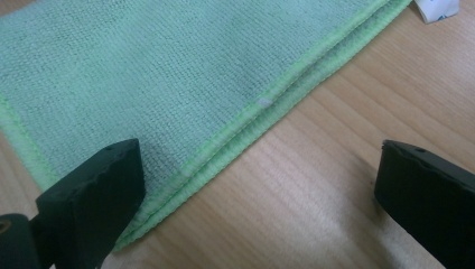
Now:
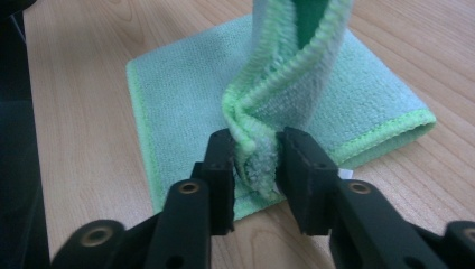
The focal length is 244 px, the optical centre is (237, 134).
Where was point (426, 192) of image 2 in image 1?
[310, 182]
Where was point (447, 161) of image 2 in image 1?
[328, 146]
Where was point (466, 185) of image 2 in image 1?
[344, 169]
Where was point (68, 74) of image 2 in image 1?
out of view
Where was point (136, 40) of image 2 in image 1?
out of view
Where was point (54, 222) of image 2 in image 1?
out of view
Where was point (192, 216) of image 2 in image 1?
on the gripper
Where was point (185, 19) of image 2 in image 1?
out of view
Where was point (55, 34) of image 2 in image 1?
out of view
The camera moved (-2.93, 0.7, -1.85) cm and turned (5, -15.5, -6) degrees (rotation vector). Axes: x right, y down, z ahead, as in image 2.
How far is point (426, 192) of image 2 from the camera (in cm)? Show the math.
In image 1: (310, 182)
Lens distortion: small
Without the rotation = (310, 182) rotated by (-5, 15.5, 6) degrees = (385, 225)
Disparity in x = 385 - 426 = -41 px
Pixels from centre = 385 - 237 = 148 px
Depth = (focal length · move right - pixels from centre · move ahead) / disparity = (244 · (-2.93) - 148 · (-1.85)) / (-41) = (-714.92 - (-273.8)) / (-41) = -441.12 / (-41) = 10.8 cm
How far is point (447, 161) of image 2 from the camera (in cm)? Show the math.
In image 1: (328, 146)
Lens distortion: small
Without the rotation = (328, 146) rotated by (-5, 15.5, 6) degrees = (412, 186)
Disparity in x = 412 - 447 = -35 px
Pixels from centre = 412 - 237 = 175 px
Depth = (focal length · move right - pixels from centre · move ahead) / disparity = (244 · (-2.93) - 175 · (-1.85)) / (-35) = (-714.92 - (-323.75)) / (-35) = -391.17 / (-35) = 11.2 cm
